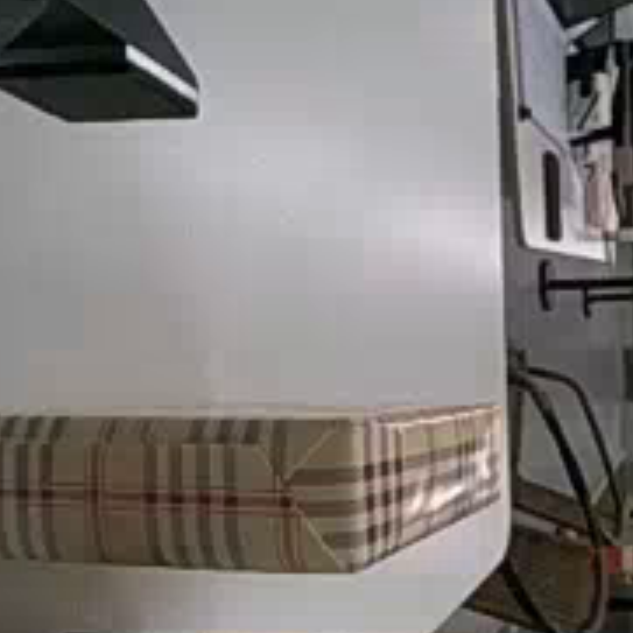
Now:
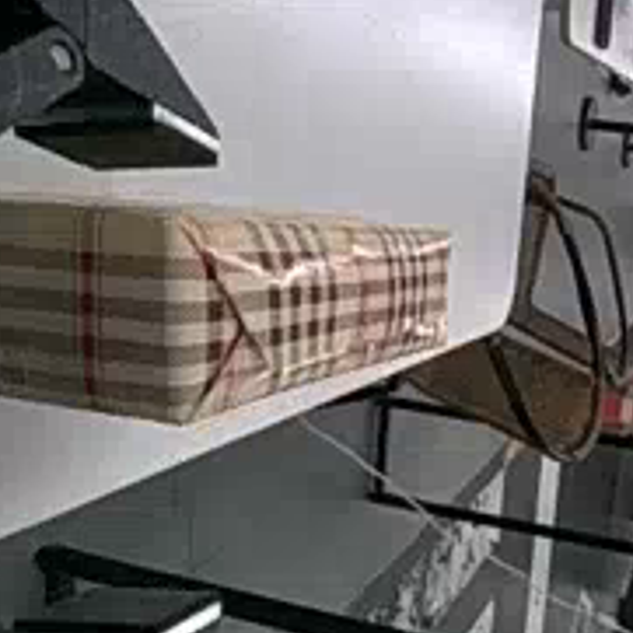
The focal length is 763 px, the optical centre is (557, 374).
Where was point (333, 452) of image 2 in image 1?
out of view
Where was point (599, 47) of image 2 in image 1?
[553, 240]
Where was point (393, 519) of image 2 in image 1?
out of view
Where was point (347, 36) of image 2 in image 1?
[334, 356]
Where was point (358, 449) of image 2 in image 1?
out of view
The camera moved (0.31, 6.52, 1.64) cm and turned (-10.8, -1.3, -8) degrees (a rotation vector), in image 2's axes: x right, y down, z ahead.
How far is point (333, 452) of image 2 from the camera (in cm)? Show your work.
In image 1: out of view, so can't triangulate
Depth by eye ≈ 235.9 cm
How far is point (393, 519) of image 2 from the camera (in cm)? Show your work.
In image 1: out of view, so can't triangulate
Depth by eye ≈ 281.2 cm
